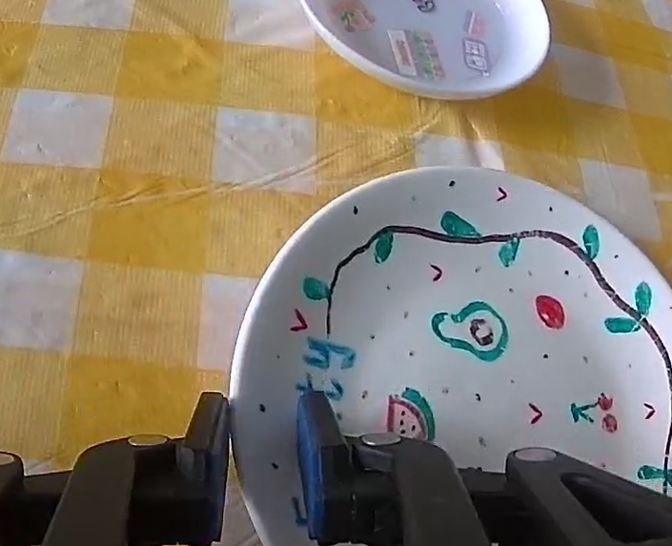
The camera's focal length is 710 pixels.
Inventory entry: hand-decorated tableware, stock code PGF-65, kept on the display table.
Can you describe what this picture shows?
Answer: A dark gripper is over a white dish painted with a leafy vine and fruit, with another decorated white dish further back on a yellow and white checked tablecloth.
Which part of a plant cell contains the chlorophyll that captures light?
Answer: The chloroplasts contain the chlorophyll.
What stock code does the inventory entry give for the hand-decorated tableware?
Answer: The stock code is PGF-65.
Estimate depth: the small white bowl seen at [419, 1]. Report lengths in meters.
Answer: 0.250 m
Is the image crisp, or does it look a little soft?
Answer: It looks a little soft and grainy, though the main shapes are easy to make out.
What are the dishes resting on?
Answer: They are resting on a checked tablecloth.
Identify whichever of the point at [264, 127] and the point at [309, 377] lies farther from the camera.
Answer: The point at [264, 127]
